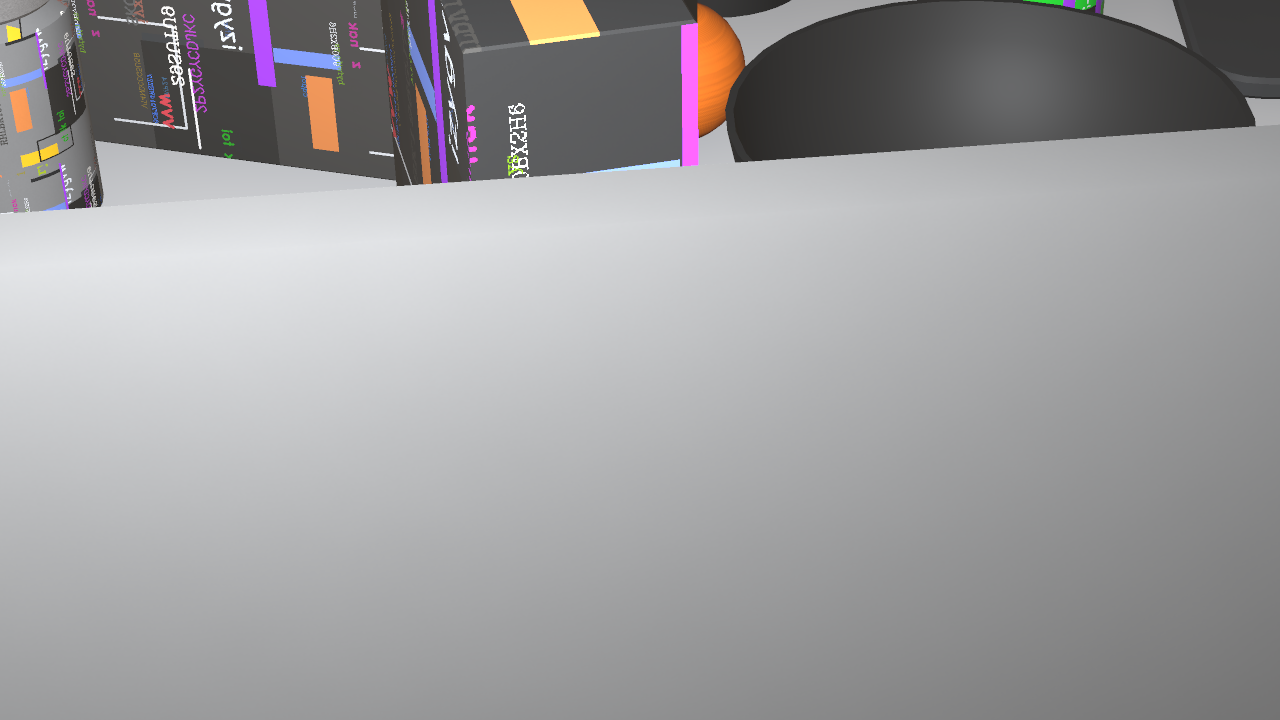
Q: I'd like to know the distance between point (290, 6) and point (210, 98). (in cm) Leave out the unit.
A: 6.1
Q: How far back from the lens is point (247, 141), in cm? Leave out the unit.
A: 97.5
Q: Let me know the depth of point (290, 6). (in cm) Leave out the unit.
A: 93.3
Q: Let me know how far beyond point (247, 581) point (210, 98) sits along the viewing direction. (in cm) Leave out the unit.
A: 46.8
Q: What distance is there between point (298, 69) and point (283, 157), in cm? Leave out the unit.
A: 4.3
Q: From where the camera sits, does point (298, 69) lie nearer than point (599, 599)? (yes/no)
A: No.
Q: Length of the straight line joining point (599, 599) and point (247, 141), in cm? Leave out the unit.
A: 50.6
